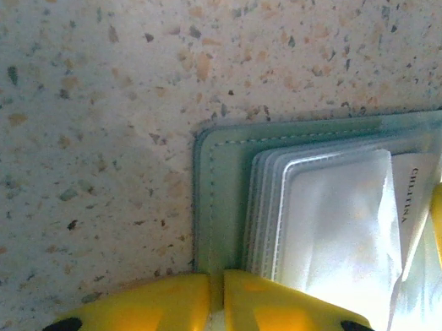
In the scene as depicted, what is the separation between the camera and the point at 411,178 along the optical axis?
0.351 feet

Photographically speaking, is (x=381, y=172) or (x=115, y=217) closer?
(x=115, y=217)

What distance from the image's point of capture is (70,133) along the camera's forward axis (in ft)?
0.21

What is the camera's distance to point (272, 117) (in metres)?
0.09

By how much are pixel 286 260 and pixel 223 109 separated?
0.04 metres

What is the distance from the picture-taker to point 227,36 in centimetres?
7.3

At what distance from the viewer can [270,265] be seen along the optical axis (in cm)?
8.3

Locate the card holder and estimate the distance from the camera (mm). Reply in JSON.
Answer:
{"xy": [222, 182], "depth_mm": 81}

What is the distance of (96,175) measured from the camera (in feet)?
0.22

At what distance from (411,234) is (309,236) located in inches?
2.20

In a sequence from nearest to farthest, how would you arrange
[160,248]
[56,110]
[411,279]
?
[56,110] < [160,248] < [411,279]

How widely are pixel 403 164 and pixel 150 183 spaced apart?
3.01 inches

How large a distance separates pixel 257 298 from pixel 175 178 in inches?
1.27

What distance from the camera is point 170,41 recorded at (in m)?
0.07

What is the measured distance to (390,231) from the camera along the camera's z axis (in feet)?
0.34

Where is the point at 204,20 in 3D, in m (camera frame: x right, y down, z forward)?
(-0.004, -0.031, 0.069)

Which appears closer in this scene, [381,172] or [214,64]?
[214,64]

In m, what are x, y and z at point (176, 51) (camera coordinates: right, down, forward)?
(-0.009, -0.024, 0.068)
